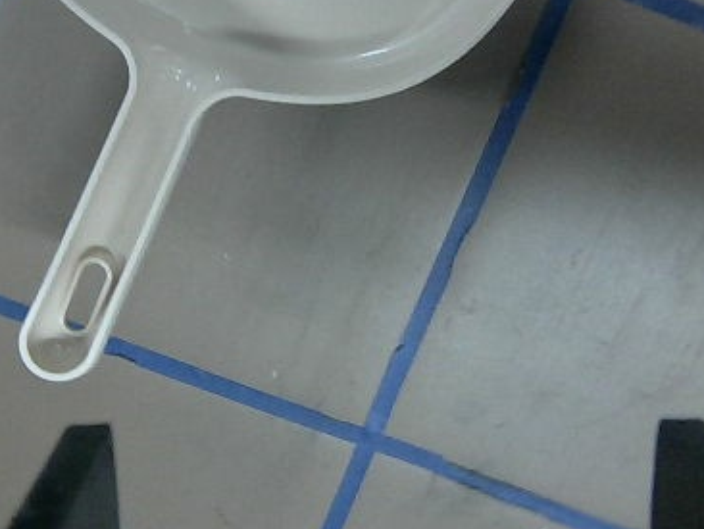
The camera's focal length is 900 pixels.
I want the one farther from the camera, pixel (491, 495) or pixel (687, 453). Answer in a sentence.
Pixel (491, 495) is deeper.
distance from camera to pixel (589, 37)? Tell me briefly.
Around 39.6 cm.
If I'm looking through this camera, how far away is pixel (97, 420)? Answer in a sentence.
It's about 45.3 cm away.
